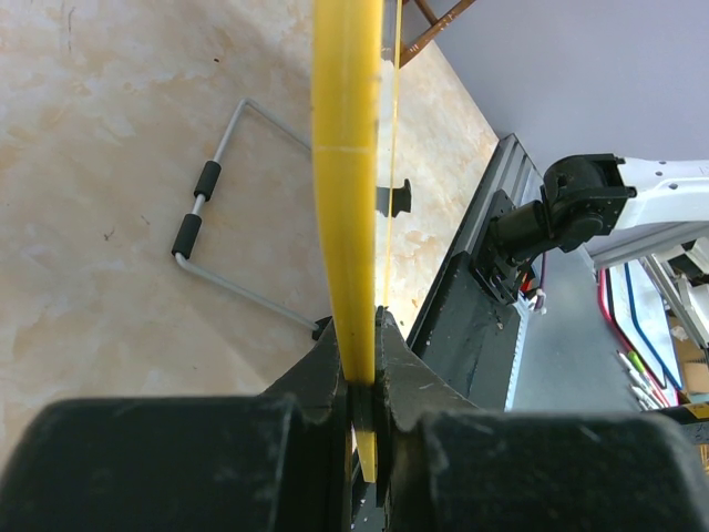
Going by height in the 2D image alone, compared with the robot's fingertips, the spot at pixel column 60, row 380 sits lower.
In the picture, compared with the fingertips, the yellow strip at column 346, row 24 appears higher.
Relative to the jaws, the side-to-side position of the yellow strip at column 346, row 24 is 0.1 inches left.
